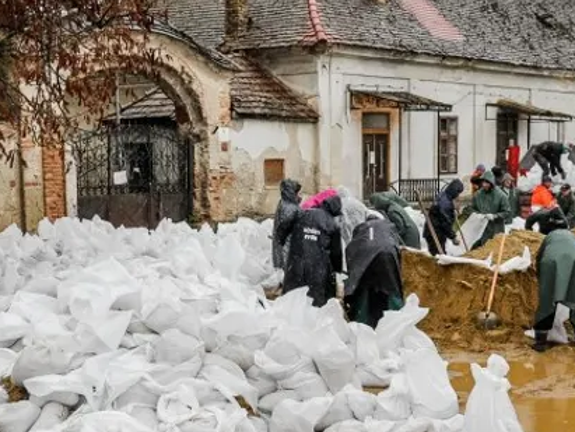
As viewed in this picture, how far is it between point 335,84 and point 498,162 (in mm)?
5714

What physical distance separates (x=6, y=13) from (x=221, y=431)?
5.74 m

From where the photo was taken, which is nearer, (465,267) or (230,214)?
(465,267)

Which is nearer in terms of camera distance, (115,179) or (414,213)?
(414,213)

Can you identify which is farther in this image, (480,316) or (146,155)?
(146,155)

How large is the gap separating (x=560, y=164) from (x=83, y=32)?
32.8 ft

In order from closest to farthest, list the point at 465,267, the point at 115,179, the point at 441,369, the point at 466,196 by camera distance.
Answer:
the point at 441,369 < the point at 465,267 < the point at 115,179 < the point at 466,196

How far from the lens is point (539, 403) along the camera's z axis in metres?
7.06

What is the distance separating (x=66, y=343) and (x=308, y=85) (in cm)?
1512

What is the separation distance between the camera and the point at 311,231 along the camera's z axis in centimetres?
910

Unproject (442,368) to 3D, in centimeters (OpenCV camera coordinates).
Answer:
(93, 91, 615)

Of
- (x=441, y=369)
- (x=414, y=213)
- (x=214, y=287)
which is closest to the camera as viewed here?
(x=441, y=369)

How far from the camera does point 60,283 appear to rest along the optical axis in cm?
819

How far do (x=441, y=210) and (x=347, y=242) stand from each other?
3.49 metres

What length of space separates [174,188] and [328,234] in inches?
395

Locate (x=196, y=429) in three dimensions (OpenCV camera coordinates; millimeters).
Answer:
(-498, 1177, 5724)

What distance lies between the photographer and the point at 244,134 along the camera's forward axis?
1961cm

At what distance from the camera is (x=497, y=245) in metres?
9.89

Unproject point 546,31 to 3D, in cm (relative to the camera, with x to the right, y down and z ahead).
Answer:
(692, -491, 2790)

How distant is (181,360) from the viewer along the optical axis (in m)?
6.44

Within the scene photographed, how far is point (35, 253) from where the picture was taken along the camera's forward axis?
35.0ft

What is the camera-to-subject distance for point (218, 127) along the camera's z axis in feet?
62.2

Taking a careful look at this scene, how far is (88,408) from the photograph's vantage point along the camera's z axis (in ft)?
19.7
